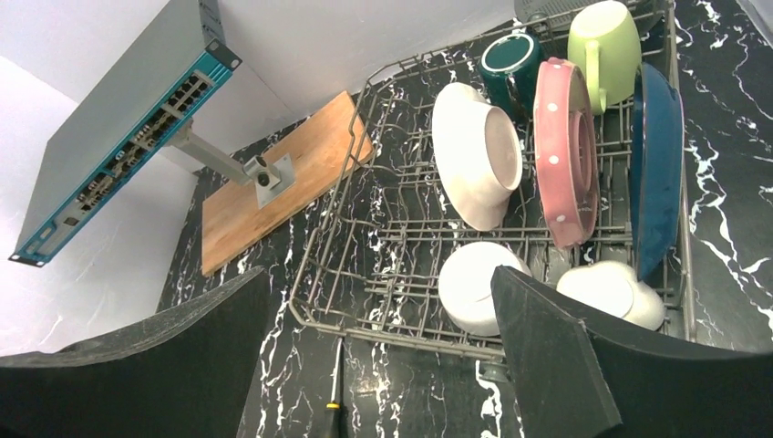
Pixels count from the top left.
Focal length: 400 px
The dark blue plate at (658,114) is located 30 centimetres from the end effector's fingertips.
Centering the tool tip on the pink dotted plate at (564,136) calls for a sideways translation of 15 centimetres to the right.
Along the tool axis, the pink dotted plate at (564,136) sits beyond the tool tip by 18 centimetres.
